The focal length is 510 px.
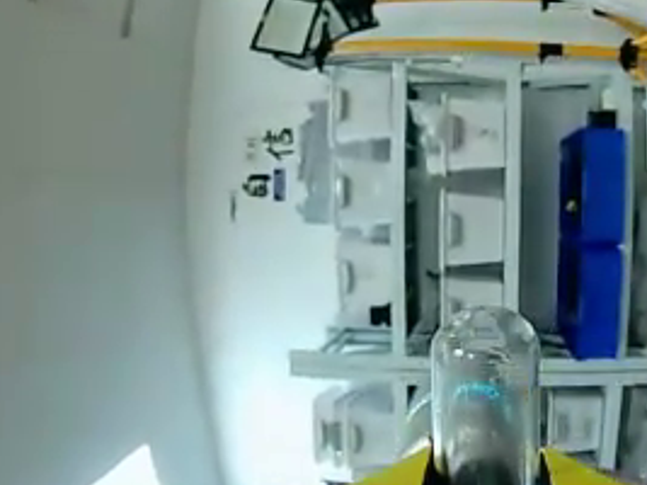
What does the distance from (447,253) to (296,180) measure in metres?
0.99

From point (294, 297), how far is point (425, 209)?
2.694 ft

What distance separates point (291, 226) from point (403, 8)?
1.18 meters

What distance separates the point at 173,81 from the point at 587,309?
2.26 meters

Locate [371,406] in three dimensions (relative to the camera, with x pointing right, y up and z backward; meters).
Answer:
(0.182, -0.683, -2.078)

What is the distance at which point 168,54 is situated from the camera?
2486 millimetres

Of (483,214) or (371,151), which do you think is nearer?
(483,214)

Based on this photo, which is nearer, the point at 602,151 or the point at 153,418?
the point at 602,151

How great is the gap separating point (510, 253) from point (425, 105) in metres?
0.61

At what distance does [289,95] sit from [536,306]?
1586 millimetres

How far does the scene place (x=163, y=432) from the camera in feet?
8.17

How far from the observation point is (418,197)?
7.216 ft

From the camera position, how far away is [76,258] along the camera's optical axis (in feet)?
6.53

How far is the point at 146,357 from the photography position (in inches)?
95.45

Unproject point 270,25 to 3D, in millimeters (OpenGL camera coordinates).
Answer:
(-229, 750, -1697)

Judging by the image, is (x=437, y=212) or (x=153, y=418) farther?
(x=153, y=418)

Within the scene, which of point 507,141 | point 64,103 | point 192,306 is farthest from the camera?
point 192,306

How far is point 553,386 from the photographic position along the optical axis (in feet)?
5.85

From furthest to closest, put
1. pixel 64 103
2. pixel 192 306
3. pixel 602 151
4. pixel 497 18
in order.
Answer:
pixel 192 306
pixel 497 18
pixel 64 103
pixel 602 151

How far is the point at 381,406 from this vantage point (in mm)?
2083

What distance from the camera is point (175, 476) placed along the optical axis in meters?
2.53

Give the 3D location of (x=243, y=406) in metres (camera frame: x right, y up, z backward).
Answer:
(-0.487, -0.888, -2.762)

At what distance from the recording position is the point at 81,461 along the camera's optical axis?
1.89 m
